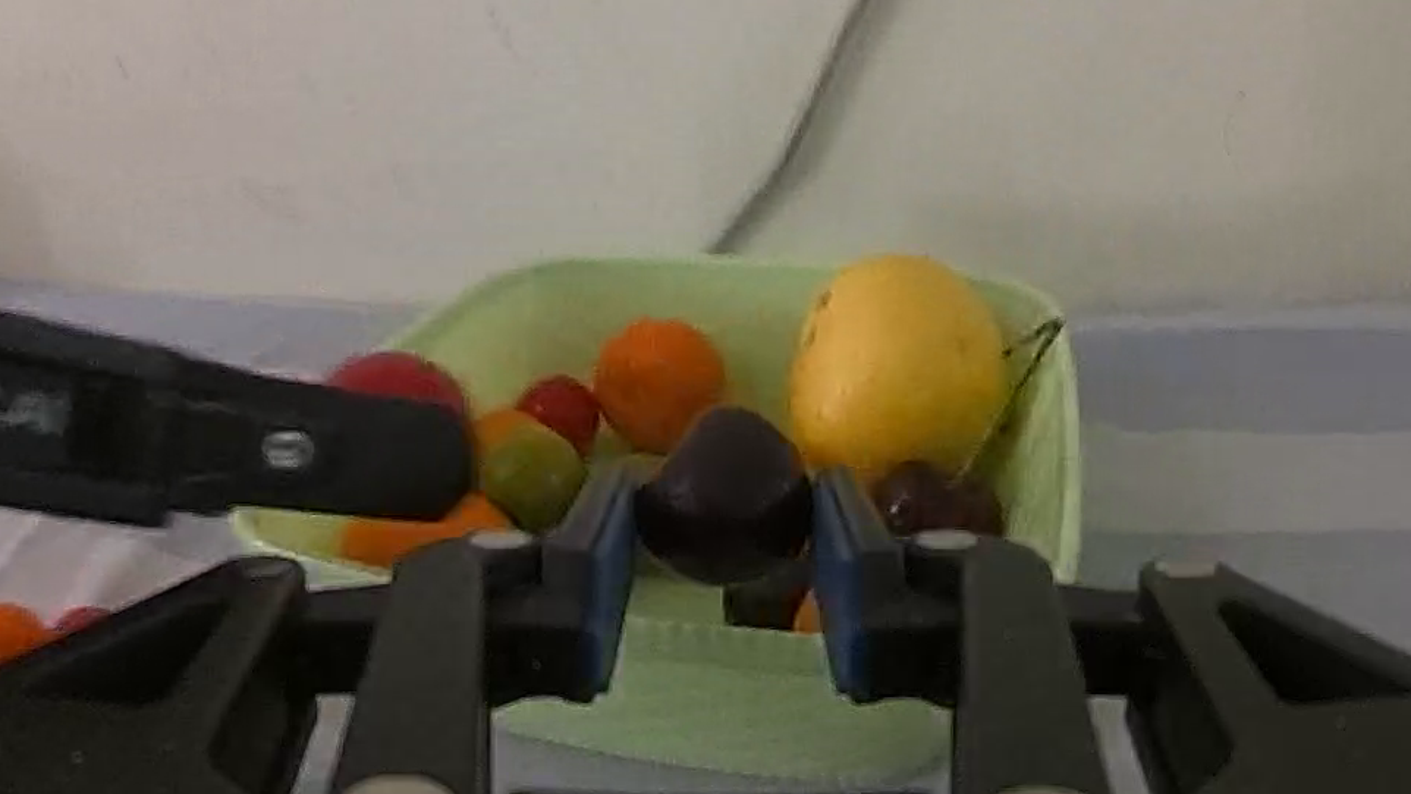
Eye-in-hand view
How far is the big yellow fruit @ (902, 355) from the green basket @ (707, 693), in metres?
0.102 m
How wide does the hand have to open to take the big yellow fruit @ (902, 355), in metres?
0.053 m
